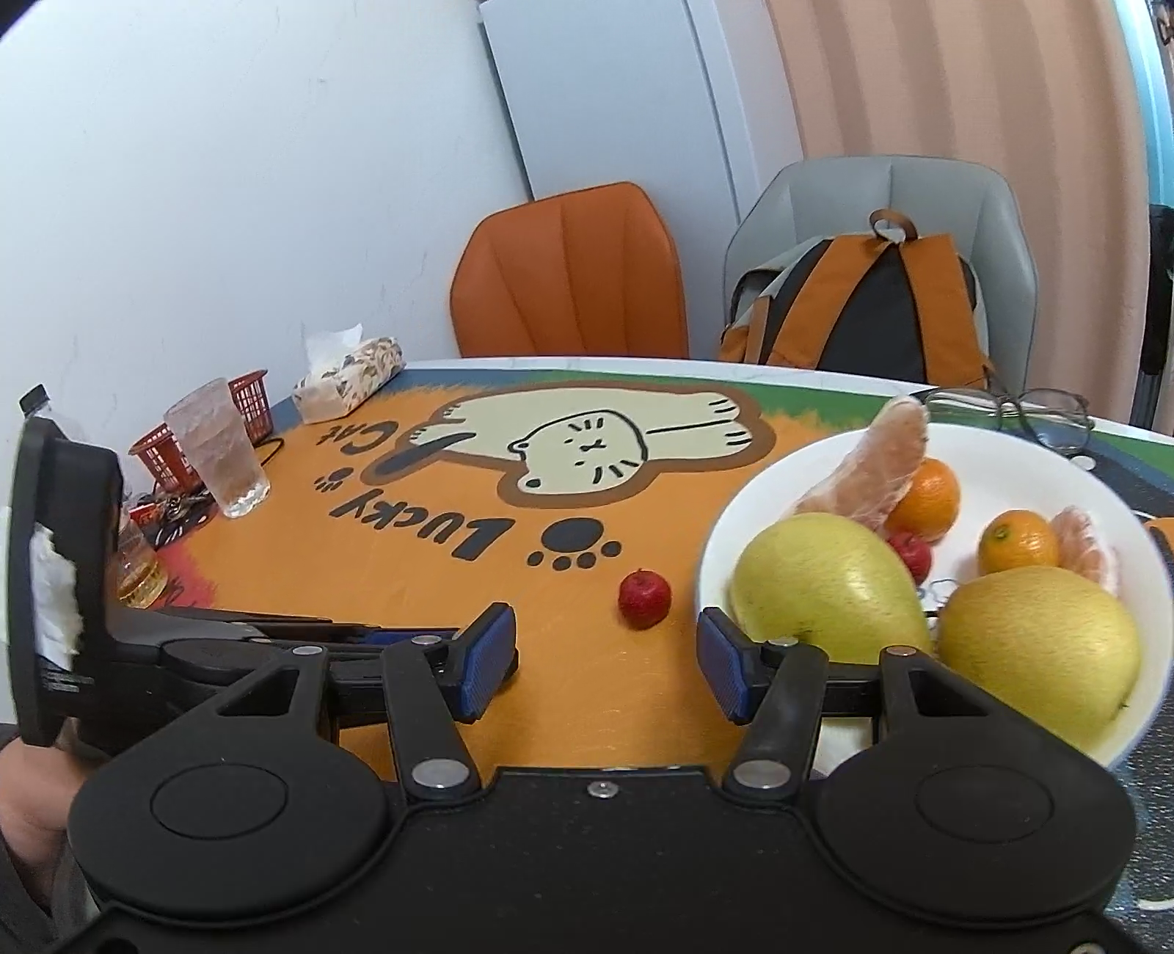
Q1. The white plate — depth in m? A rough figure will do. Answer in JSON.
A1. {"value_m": 0.22}

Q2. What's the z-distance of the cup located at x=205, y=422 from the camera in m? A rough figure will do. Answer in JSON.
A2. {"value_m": 0.40}

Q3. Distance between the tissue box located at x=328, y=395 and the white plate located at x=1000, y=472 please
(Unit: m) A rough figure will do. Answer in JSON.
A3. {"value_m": 0.65}

